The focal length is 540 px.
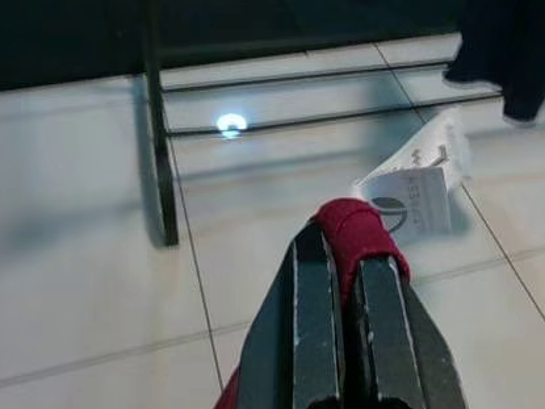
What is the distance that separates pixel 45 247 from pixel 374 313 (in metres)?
0.926

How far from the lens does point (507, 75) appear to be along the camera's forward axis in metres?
0.803

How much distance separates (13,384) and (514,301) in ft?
2.661

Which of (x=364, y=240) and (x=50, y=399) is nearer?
(x=364, y=240)

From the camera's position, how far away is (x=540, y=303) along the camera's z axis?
93.6 cm

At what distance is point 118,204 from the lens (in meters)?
0.969

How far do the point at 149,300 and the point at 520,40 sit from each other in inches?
27.40

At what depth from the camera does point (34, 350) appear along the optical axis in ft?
2.729

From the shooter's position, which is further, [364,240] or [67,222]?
[67,222]

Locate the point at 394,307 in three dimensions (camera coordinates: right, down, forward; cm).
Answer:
(1.8, 1.5, 7.8)

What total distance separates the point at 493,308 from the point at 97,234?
2.270 ft

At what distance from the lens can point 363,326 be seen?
76 mm

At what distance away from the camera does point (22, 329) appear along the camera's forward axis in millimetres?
846

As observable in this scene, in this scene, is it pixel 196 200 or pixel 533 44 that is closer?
pixel 533 44

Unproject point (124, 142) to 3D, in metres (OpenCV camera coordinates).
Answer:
(-0.288, -0.122, 1.053)

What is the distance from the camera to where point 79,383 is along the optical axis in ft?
2.659

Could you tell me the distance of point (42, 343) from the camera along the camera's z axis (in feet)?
2.744

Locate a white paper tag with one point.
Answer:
[414,186]
